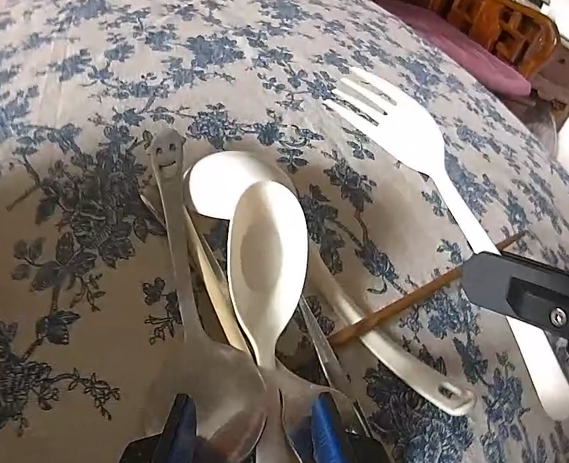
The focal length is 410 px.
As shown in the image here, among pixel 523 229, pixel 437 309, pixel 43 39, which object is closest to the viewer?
pixel 437 309

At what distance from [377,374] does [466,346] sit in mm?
56

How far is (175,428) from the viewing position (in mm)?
90

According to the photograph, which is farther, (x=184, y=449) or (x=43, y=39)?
(x=43, y=39)

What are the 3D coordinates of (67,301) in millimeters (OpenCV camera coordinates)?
(-86, 25, 143)

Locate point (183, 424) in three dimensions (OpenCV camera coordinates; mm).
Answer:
(-26, 49, 93)

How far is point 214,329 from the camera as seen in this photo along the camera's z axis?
0.496 feet

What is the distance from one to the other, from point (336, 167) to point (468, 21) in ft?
4.49

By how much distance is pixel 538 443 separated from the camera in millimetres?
153

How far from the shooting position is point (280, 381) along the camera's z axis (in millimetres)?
129

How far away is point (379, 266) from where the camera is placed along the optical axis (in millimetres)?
198

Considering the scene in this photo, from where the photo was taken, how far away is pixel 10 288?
14.0 cm

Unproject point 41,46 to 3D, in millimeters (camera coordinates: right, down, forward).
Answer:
(-203, -172, 282)

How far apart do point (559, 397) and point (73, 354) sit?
17.8cm

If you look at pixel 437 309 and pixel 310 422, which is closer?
pixel 310 422

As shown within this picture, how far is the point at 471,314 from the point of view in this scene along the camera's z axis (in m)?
0.20

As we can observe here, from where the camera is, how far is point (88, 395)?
122 millimetres

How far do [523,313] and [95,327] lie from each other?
15.1cm

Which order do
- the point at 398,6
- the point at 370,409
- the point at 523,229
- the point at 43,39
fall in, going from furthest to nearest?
1. the point at 398,6
2. the point at 43,39
3. the point at 523,229
4. the point at 370,409

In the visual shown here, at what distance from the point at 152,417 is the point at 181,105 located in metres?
0.19

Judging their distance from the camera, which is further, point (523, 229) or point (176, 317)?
point (523, 229)

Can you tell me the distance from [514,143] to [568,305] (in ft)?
1.12

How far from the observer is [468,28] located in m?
1.22
